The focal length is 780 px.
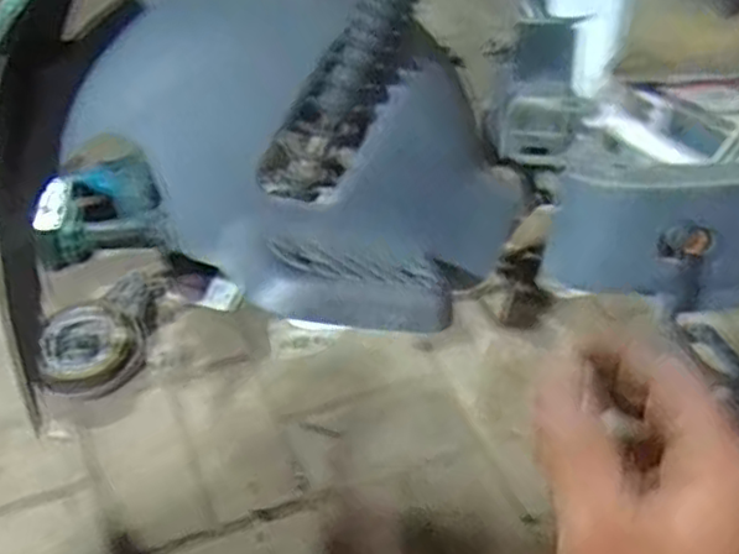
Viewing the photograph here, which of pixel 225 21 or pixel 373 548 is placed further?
pixel 373 548

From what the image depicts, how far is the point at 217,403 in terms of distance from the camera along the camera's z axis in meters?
0.863

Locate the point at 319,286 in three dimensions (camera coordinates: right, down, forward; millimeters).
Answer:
(-33, 6, 522)

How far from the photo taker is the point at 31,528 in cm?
74.6

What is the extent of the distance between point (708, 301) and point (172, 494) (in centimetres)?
54.6

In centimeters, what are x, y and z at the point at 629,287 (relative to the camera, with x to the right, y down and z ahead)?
(22.6, 0.9, 67.8)

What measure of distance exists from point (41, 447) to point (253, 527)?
23.8 centimetres

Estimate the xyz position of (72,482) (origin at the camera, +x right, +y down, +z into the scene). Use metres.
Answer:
(-0.297, 0.206, 0.775)

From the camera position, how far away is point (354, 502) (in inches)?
31.53

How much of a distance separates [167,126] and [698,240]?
1.446 feet

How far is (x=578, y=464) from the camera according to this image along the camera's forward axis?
238mm

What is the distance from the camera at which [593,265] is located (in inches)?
25.97

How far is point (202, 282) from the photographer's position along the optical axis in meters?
0.970

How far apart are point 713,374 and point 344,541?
380 mm

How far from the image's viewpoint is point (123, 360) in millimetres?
852

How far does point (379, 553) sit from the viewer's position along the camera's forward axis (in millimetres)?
764

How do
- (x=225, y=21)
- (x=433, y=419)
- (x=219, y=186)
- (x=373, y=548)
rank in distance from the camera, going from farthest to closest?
(x=433, y=419) → (x=373, y=548) → (x=219, y=186) → (x=225, y=21)

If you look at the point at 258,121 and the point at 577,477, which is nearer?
the point at 577,477

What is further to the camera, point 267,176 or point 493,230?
point 493,230

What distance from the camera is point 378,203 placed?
60.6 centimetres

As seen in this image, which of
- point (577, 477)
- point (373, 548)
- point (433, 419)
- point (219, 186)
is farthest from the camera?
point (433, 419)

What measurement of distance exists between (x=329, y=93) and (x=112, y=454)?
47.1 cm

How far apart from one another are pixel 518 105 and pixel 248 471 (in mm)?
452
